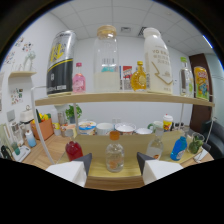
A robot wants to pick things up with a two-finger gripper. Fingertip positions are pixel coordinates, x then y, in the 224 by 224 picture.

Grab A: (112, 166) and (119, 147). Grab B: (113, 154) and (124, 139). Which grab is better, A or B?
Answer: A

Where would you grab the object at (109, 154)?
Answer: [[104, 147], [128, 165]]

